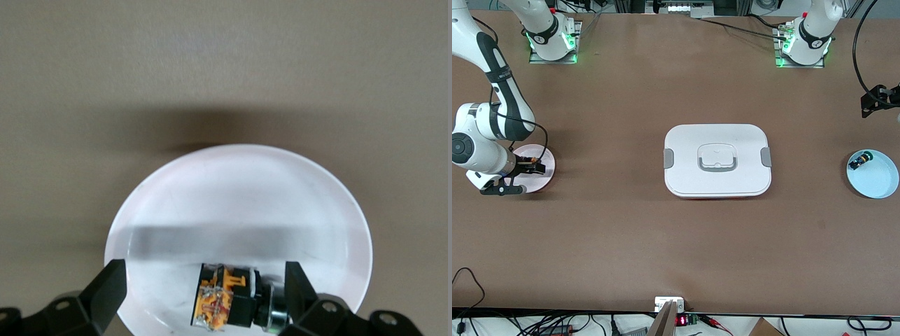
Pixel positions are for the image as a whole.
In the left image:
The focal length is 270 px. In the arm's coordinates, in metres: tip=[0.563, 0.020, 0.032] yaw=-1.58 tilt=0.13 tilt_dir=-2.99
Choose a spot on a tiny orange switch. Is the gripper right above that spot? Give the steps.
Tiny orange switch: at (228, 303)
Going straight down, the gripper lands at: (209, 239)
Offset right in the image ≈ 0.011 m
Offset up in the image ≈ -0.033 m
Image right, in the arm's axes = (cos(yaw), sin(yaw)) = (cos(-1.58), sin(-1.58)) = (-0.009, -1.000)
Image up, in the arm's axes = (-sin(yaw), cos(yaw)) = (1.000, -0.009)
Move = offset right × image right + offset up × image up = 0.011 × (-0.009, -1.000) + (-0.033) × (1.000, -0.009) = (-0.033, -0.011) m
New position = tip + move = (0.563, 0.020) + (-0.033, -0.011) = (0.530, 0.009) m
Distance to move = √((-0.033)² + (-0.011)²) = 0.035 m
Lined up (within 0.02 m)? 0.035 ≥ 0.02, so no
